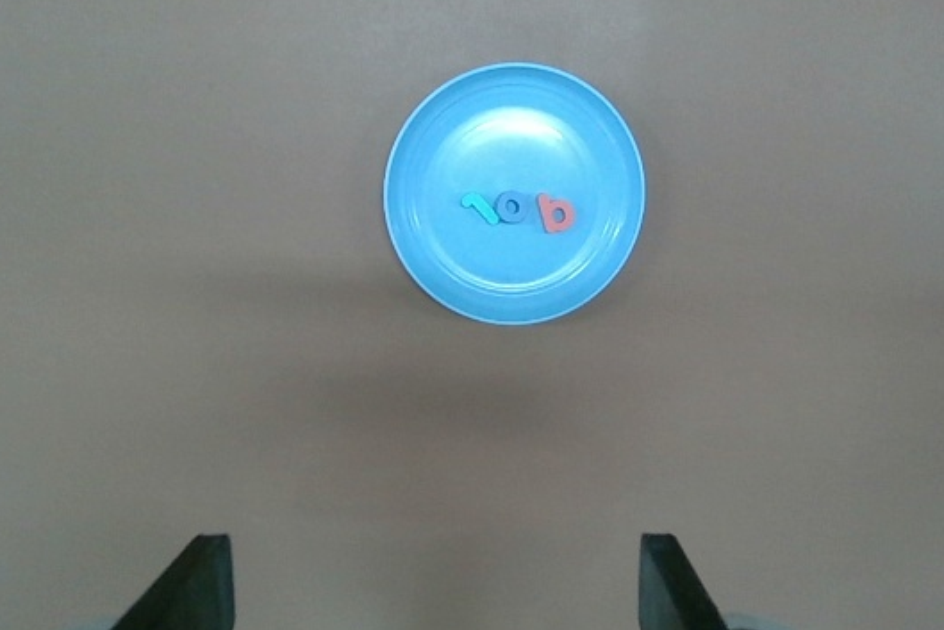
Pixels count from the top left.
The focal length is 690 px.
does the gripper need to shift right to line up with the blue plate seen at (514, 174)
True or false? True
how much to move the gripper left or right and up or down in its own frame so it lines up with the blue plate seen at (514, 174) Right 1.4 in, up 4.6 in
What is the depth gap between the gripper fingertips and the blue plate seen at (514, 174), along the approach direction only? 15.2 in
